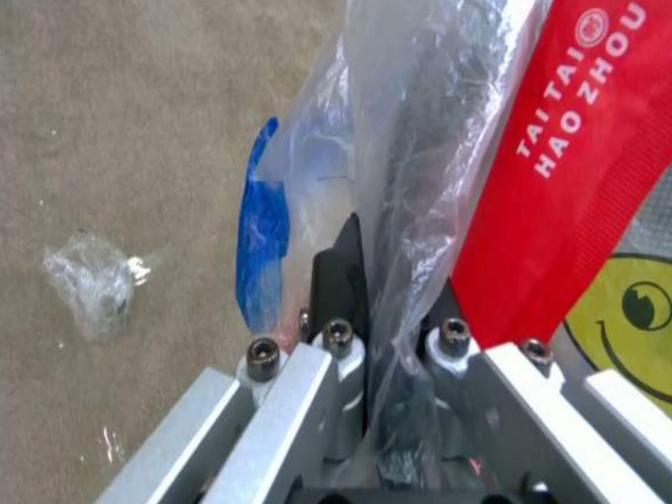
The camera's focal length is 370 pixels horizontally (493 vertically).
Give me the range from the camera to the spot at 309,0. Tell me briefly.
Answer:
Its depth is about 97.1 cm.
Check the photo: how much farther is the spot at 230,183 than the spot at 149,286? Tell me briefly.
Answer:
My estimate is 13.3 cm.
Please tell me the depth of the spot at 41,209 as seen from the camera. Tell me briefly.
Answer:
Roughly 48.8 cm.
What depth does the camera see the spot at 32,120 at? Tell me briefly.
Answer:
Approximately 52.4 cm.
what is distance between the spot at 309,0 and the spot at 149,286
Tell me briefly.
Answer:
About 72.3 cm.
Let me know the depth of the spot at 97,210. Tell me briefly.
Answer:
52.3 cm or so.
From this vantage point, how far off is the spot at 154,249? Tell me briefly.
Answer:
The spot at 154,249 sits about 54.3 cm away.
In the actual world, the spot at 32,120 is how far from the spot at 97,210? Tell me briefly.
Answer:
Estimated: 13.6 cm.
